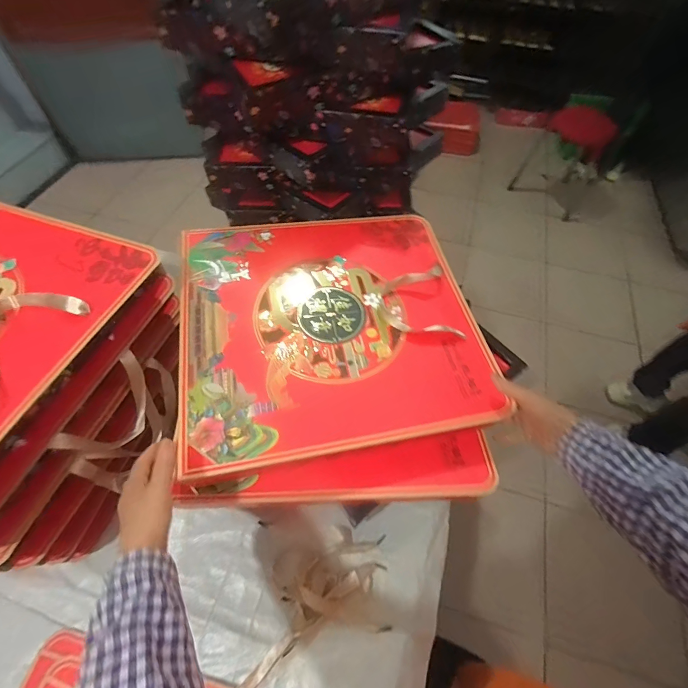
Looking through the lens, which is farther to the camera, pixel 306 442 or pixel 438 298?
pixel 438 298

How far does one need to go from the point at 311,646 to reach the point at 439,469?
323mm

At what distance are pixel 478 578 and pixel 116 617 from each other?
3.702ft

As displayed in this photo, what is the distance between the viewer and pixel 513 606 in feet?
3.610

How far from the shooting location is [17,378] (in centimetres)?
44.5

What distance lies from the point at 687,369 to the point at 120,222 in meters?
2.505

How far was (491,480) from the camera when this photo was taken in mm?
516

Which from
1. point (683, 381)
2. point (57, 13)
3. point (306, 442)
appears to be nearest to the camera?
point (306, 442)

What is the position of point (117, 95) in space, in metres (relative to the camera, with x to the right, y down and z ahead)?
(-1.012, -1.112, 1.661)

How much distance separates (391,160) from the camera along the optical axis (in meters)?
0.748

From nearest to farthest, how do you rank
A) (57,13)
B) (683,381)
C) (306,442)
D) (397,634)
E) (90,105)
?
1. (306,442)
2. (397,634)
3. (683,381)
4. (57,13)
5. (90,105)

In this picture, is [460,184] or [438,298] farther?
[460,184]

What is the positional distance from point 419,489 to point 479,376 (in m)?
0.185

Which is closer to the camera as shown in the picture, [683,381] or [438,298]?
[438,298]

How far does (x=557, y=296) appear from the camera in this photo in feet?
5.783

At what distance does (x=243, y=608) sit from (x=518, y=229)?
6.580 ft

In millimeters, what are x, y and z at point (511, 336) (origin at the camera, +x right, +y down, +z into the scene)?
(717, -32, 1589)

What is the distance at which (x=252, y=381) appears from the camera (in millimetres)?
532

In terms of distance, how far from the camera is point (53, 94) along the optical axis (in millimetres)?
1661

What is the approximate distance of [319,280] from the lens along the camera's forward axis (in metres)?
0.637

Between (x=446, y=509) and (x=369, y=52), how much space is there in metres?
0.786

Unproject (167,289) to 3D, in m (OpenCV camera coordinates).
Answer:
(-0.285, -0.088, 0.600)

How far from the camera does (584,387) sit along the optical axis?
153.0 cm
